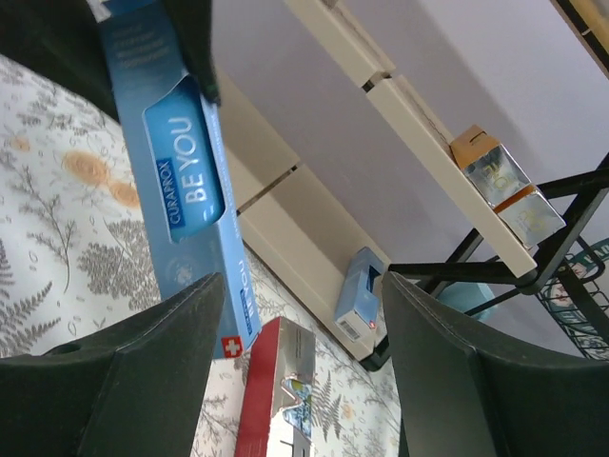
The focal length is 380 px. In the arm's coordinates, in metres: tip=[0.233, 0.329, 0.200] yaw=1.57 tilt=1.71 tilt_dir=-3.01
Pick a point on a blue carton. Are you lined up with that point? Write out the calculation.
Blue carton: pixel (169, 123)
Spot straight below the gripper: (240, 328)
Gap right in the image ≈ -0.072 m
Gap up in the image ≈ 0.058 m
Image right, in the arm's axes = (cos(yaw), sin(yaw)) = (cos(1.57), sin(1.57)) = (0.001, 1.000)
Image up, in the arm's axes = (-sin(yaw), cos(yaw)) = (-1.000, 0.001)
Move = gap right × image right + gap up × image up = -0.072 × (0.001, 1.000) + 0.058 × (-1.000, 0.001) = (-0.058, -0.072) m
Goal = tip + move = (0.233, 0.329) + (-0.058, -0.072) = (0.175, 0.257) m
Length of the move = √((-0.058)² + (-0.072)²) = 0.092 m
Lined up (within 0.02 m)? 0.092 ≥ 0.02, so no
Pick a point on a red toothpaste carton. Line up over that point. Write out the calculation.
Red toothpaste carton: pixel (276, 426)
Spot straight below the gripper: (240, 328)
Gap right in the image ≈ 0.105 m
Gap up in the image ≈ 0.021 m (measured parallel to the ground, though from here the point appears below the landing spot)
Image right, in the arm's axes = (cos(yaw), sin(yaw)) = (cos(1.57), sin(1.57)) = (0.001, 1.000)
Image up, in the arm's axes = (-sin(yaw), cos(yaw)) = (-1.000, 0.001)
Move = gap right × image right + gap up × image up = 0.105 × (0.001, 1.000) + 0.021 × (-1.000, 0.001) = (-0.021, 0.105) m
Goal = tip + move = (0.233, 0.329) + (-0.021, 0.105) = (0.212, 0.434) m
Length of the move = √((-0.021)² + 0.105²) = 0.107 m
Already lined up (within 0.02 m)? 0.107 ≥ 0.02, so no
